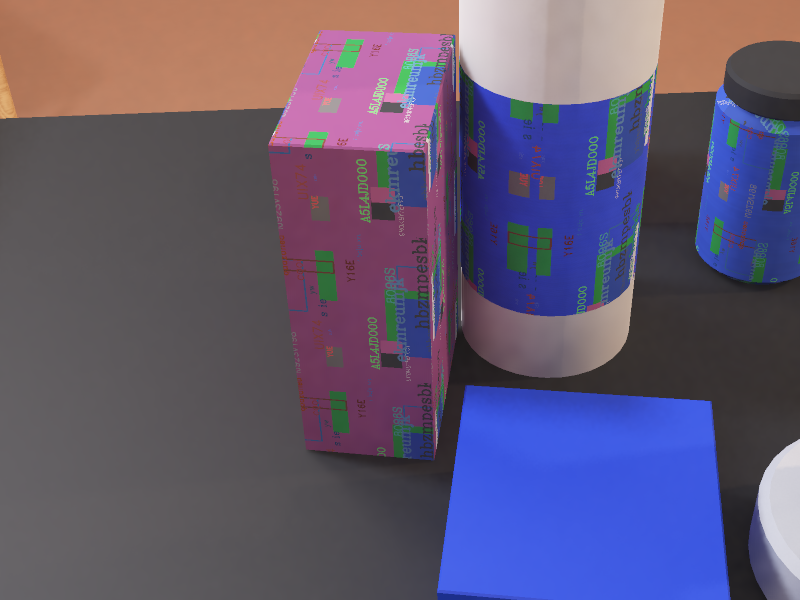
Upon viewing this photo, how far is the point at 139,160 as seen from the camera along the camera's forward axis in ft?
2.522

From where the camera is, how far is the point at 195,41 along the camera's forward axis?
8.286 ft

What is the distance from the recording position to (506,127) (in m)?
0.512

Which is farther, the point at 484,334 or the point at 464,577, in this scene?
the point at 484,334

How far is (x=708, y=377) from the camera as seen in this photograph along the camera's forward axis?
1.933 ft

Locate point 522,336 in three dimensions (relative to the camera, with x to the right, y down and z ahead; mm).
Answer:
(60, 18, 580)

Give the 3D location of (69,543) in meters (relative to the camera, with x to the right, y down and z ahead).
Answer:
(-0.145, 0.107, 0.522)

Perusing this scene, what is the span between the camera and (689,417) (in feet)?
1.614

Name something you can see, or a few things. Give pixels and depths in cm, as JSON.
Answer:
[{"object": "box", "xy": [371, 238], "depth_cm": 47.6}]

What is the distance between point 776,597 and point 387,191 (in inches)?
8.80

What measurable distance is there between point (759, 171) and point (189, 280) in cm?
31.2

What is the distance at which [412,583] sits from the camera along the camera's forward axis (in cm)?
49.8

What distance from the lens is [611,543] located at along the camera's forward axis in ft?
1.451

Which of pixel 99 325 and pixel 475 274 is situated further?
pixel 99 325

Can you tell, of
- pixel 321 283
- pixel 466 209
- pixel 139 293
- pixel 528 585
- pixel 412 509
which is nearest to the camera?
pixel 528 585

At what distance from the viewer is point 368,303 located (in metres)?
0.498

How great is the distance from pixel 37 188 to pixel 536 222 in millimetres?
361

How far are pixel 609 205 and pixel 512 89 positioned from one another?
7.5 centimetres
